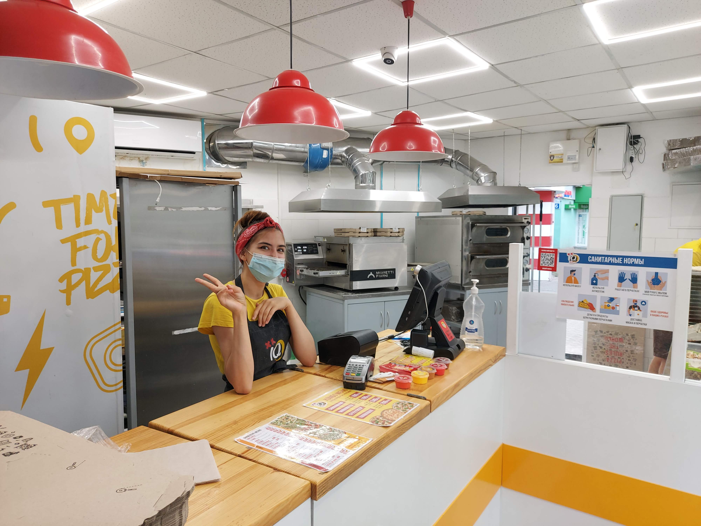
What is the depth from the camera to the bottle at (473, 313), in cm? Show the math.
Opposite edges: (473, 279), (471, 349)
Actual size across the view ≈ 31.5 cm
Size in the image = √((473 − 471)² + (349 − 279)²) = 70 px
Focal length ≈ 510 px
Depth = focal length × actual size ÷ size in the image = 510 × 31.5 ÷ 70 = 229.5 cm
